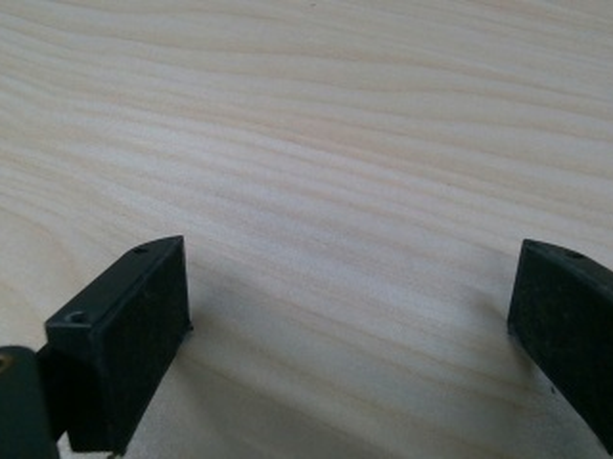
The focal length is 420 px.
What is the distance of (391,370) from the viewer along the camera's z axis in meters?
0.095

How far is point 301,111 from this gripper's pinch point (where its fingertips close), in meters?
0.053

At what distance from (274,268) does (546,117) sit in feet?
0.331

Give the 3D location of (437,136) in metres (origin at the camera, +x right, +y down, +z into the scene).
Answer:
(0.041, -0.029, 0.130)

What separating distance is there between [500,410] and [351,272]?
0.150ft

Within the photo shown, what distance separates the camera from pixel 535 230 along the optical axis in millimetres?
113

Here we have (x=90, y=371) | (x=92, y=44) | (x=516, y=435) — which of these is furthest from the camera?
(x=92, y=44)

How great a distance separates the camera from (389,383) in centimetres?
9.4

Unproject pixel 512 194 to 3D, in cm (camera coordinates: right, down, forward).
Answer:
(5.9, -1.0, 11.9)

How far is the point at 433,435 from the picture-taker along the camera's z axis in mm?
89

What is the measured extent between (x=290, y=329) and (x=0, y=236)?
84mm

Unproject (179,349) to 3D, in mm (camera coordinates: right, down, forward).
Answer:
(-30, 28, 98)

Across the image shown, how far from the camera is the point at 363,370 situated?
3.76 inches

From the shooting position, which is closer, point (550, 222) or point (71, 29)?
point (550, 222)

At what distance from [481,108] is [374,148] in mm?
40

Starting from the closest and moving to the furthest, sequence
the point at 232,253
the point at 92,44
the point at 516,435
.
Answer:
the point at 516,435, the point at 232,253, the point at 92,44

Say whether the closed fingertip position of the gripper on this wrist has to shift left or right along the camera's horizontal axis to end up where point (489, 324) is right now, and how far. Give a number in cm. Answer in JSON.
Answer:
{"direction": "right", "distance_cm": 3.5}

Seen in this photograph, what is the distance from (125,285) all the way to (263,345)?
0.131 ft

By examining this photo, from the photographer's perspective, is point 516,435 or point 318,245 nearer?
point 516,435

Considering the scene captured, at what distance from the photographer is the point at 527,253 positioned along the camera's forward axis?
0.082 metres

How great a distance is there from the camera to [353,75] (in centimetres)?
14.3

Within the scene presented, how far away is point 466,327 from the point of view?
100 mm

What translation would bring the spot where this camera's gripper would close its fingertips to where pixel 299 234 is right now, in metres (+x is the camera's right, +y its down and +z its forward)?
(-0.011, -0.007, 0.000)

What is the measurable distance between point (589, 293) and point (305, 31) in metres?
0.130

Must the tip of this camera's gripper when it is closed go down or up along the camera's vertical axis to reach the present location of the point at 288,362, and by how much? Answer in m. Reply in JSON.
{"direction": "down", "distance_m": 0.022}

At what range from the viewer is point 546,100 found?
0.451ft

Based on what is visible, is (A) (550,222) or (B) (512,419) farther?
(A) (550,222)
